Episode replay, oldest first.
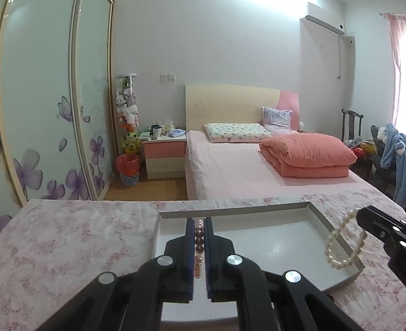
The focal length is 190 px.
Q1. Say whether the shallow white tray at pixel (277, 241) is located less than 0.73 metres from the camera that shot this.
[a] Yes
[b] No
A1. [a]

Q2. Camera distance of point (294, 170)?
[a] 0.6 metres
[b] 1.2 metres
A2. [b]

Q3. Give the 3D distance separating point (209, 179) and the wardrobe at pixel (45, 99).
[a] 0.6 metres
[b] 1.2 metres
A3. [b]

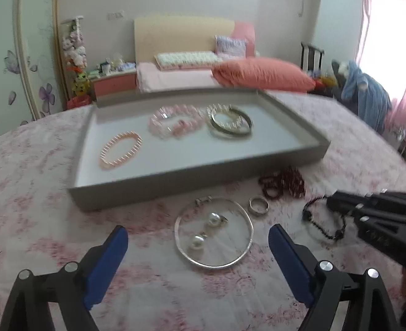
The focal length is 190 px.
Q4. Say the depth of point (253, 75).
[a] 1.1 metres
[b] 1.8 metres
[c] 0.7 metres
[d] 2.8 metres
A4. [a]

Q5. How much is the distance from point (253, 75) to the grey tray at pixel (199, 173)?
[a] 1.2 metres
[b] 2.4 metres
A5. [a]

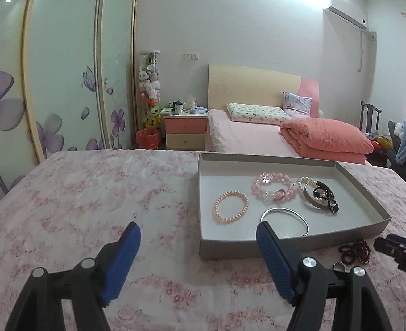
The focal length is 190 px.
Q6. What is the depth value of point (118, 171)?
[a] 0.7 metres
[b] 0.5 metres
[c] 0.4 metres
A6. [c]

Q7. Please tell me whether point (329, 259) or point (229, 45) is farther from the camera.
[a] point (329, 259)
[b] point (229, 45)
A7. [b]

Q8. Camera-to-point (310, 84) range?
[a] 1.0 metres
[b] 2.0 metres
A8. [b]

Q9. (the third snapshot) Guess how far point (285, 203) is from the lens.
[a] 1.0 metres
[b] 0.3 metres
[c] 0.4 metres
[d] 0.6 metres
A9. [b]

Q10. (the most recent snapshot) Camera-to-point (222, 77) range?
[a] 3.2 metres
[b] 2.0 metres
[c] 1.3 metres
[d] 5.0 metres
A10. [b]

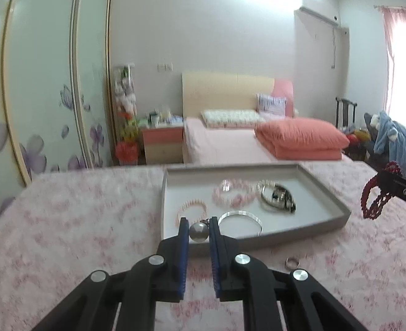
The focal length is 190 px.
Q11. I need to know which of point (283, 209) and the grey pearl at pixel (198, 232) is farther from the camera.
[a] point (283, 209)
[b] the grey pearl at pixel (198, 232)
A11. [a]

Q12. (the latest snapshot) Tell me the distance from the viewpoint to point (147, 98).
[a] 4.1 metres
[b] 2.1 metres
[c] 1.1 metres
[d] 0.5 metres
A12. [b]

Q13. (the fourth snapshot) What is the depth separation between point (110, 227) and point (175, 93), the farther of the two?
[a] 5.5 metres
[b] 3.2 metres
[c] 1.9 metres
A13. [c]

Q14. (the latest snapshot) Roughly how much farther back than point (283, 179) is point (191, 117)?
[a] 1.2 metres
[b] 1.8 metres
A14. [b]

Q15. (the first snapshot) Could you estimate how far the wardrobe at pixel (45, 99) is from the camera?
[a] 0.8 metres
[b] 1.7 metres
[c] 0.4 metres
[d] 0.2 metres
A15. [a]

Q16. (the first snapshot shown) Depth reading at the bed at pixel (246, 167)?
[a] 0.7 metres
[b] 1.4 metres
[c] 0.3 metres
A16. [b]

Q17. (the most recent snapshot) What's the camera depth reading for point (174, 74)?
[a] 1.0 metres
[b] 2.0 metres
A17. [b]

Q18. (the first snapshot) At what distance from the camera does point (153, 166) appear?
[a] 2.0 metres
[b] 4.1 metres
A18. [a]

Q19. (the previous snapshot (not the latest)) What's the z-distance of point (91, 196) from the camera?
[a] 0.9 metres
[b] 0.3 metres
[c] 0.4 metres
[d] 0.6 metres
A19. [b]

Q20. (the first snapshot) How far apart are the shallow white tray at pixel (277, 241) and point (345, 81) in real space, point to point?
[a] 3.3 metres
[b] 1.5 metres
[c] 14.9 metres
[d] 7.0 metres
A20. [a]

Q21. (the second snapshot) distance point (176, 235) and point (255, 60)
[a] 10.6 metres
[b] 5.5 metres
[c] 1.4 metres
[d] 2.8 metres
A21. [c]

